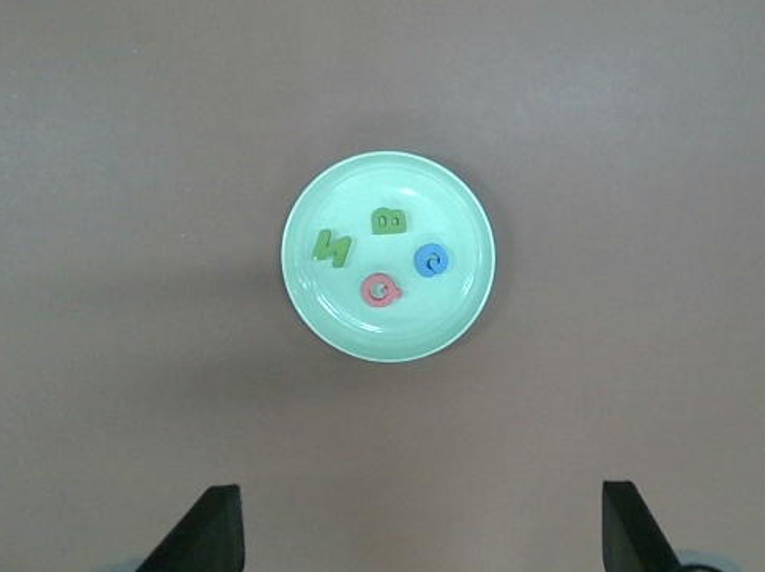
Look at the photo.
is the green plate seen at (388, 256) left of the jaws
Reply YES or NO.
YES
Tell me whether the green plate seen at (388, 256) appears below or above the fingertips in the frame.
The green plate seen at (388, 256) appears above the fingertips in the frame.
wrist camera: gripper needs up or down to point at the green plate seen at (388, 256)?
In the picture, up.
